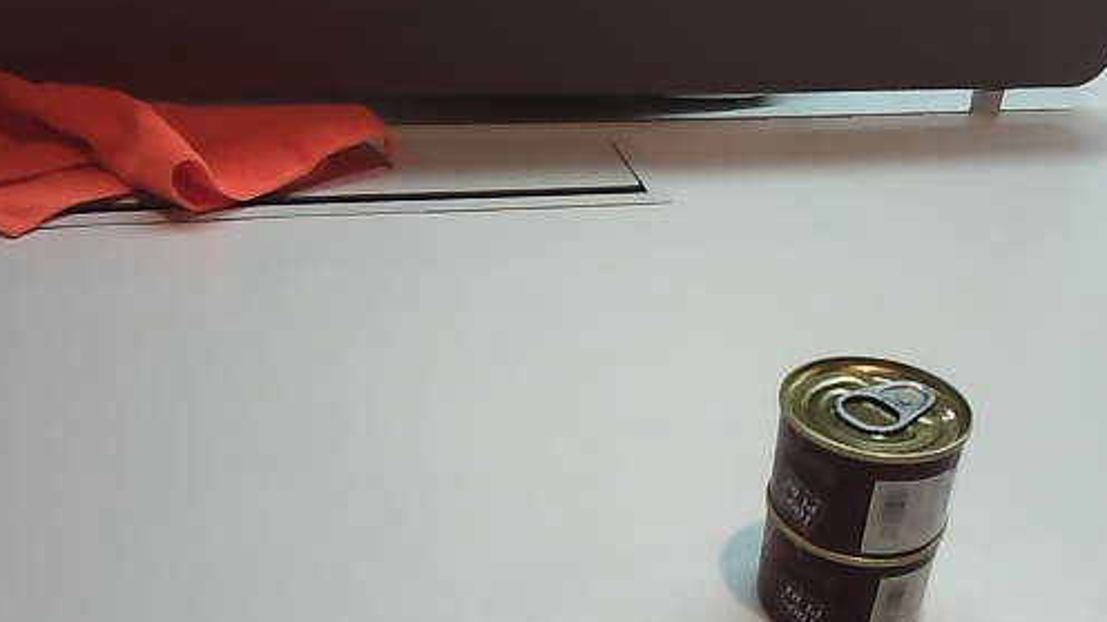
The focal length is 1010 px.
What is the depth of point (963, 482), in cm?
38.4
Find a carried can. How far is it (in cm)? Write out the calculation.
Pixel: (876, 431)
Edges: (857, 556), (881, 359)
Size in the image = sqrt((881 - 857)^2 + (556 - 359)^2) = 198 px
True size ≈ 5.9 cm
Depth = focal length * true size / size in the image = 1010 * 5.9 / 198 = 30.1 cm
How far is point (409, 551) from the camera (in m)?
0.33
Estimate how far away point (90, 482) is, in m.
0.35
